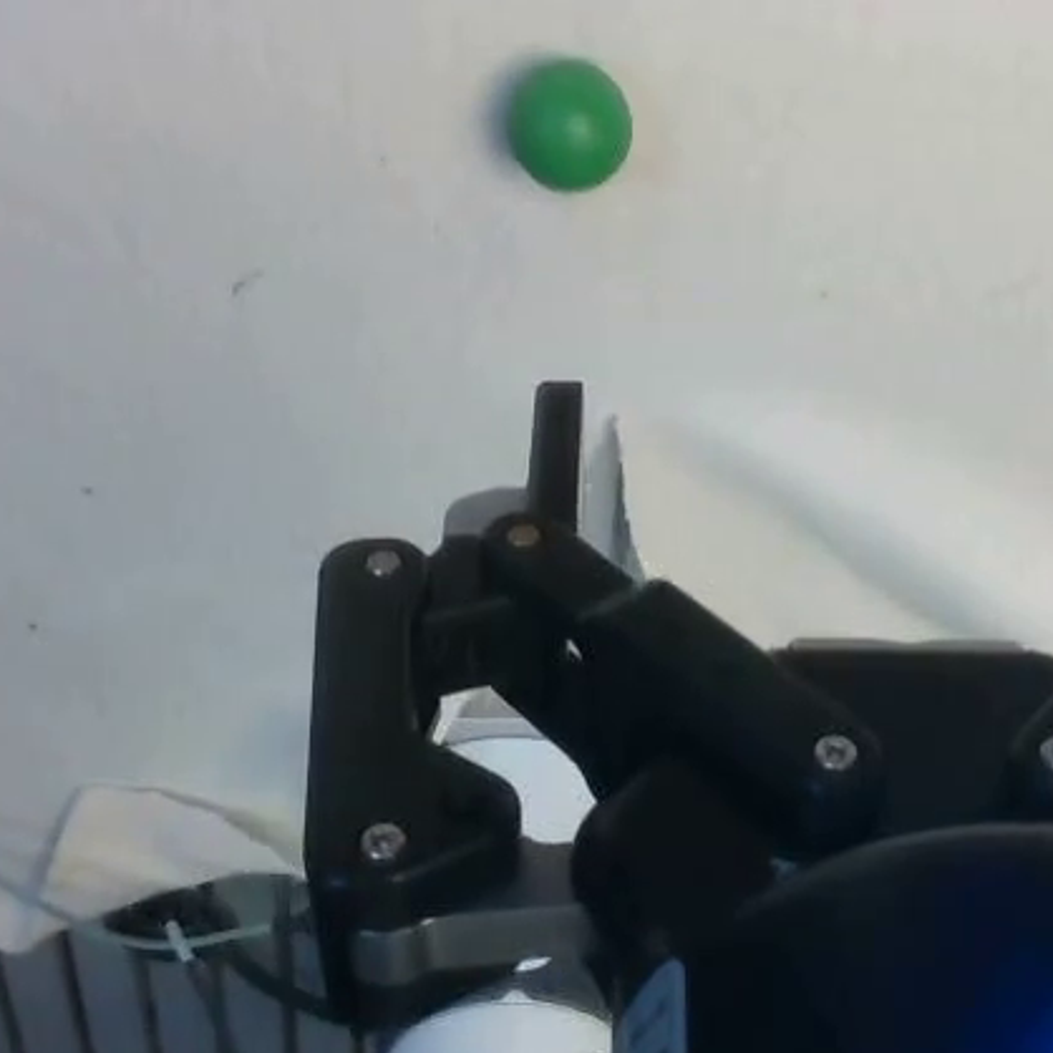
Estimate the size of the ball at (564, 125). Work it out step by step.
Physical span ≈ 4.2 cm
Edge pixels: (507, 125), (631, 125)
Span in the image = 631 - 507 = 124 px
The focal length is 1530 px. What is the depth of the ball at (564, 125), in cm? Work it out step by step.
Distance = focal length * physical span / span in the image = 1530 * 4.2 / 124 = 51.8 cm
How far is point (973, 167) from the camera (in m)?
0.576
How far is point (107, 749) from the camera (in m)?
0.753
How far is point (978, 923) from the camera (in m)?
0.114
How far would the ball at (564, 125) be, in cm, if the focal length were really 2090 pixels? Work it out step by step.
Distance = focal length * physical span / span in the image = 2090 * 4.2 / 124 = 70.8 cm
